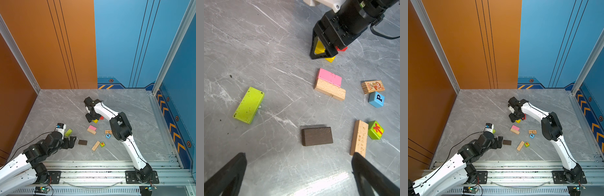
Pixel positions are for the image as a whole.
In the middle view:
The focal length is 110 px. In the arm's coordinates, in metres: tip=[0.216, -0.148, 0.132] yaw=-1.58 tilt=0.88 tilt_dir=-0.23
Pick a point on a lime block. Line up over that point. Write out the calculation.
Lime block: at (248, 105)
Spot straight below the gripper: (280, 151)
Error right in the picture ~ -0.065 m
Error up in the picture ~ 0.073 m
Picture right, in the arm's axes = (cos(yaw), sin(yaw)) = (cos(-1.58), sin(-1.58)) = (-0.009, -1.000)
Picture up, in the arm's axes = (-sin(yaw), cos(yaw)) = (1.000, -0.009)
Move = error right * picture right + error up * picture up = -0.065 * (-0.009, -1.000) + 0.073 * (1.000, -0.009) = (0.074, 0.064) m
Goal = tip + move = (0.216, -0.148) + (0.074, 0.064) = (0.290, -0.084) m
Length of the move = sqrt(0.074**2 + 0.064**2) = 0.098 m
Already lined up (within 0.02 m)? 0.098 >= 0.02, so no
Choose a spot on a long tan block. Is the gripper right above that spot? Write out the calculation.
Long tan block: at (359, 138)
Spot straight below the gripper: (280, 151)
Error right in the picture ~ 0.165 m
Error up in the picture ~ 0.022 m
Picture right, in the arm's axes = (cos(yaw), sin(yaw)) = (cos(-1.58), sin(-1.58)) = (-0.009, -1.000)
Picture up, in the arm's axes = (-sin(yaw), cos(yaw)) = (1.000, -0.009)
Move = error right * picture right + error up * picture up = 0.165 * (-0.009, -1.000) + 0.022 * (1.000, -0.009) = (0.021, -0.165) m
Goal = tip + move = (0.216, -0.148) + (0.021, -0.165) = (0.237, -0.313) m
Length of the move = sqrt(0.021**2 + (-0.165)**2) = 0.166 m
Lined up (within 0.02 m)? 0.166 >= 0.02, so no
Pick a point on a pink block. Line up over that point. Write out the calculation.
Pink block: at (329, 77)
Spot straight below the gripper: (280, 151)
Error right in the picture ~ 0.109 m
Error up in the picture ~ 0.153 m
Picture right, in the arm's axes = (cos(yaw), sin(yaw)) = (cos(-1.58), sin(-1.58)) = (-0.009, -1.000)
Picture up, in the arm's axes = (-sin(yaw), cos(yaw)) = (1.000, -0.009)
Move = error right * picture right + error up * picture up = 0.109 * (-0.009, -1.000) + 0.153 * (1.000, -0.009) = (0.152, -0.110) m
Goal = tip + move = (0.216, -0.148) + (0.152, -0.110) = (0.368, -0.258) m
Length of the move = sqrt(0.152**2 + (-0.110)**2) = 0.188 m
Already lined up (within 0.02 m)? 0.188 >= 0.02, so no
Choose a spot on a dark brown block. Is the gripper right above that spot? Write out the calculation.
Dark brown block: at (317, 136)
Spot straight below the gripper: (280, 151)
Error right in the picture ~ 0.068 m
Error up in the picture ~ 0.025 m
Picture right, in the arm's axes = (cos(yaw), sin(yaw)) = (cos(-1.58), sin(-1.58)) = (-0.009, -1.000)
Picture up, in the arm's axes = (-sin(yaw), cos(yaw)) = (1.000, -0.009)
Move = error right * picture right + error up * picture up = 0.068 * (-0.009, -1.000) + 0.025 * (1.000, -0.009) = (0.024, -0.068) m
Goal = tip + move = (0.216, -0.148) + (0.024, -0.068) = (0.240, -0.216) m
Length of the move = sqrt(0.024**2 + (-0.068)**2) = 0.072 m
Lined up (within 0.02 m)? 0.072 >= 0.02, so no
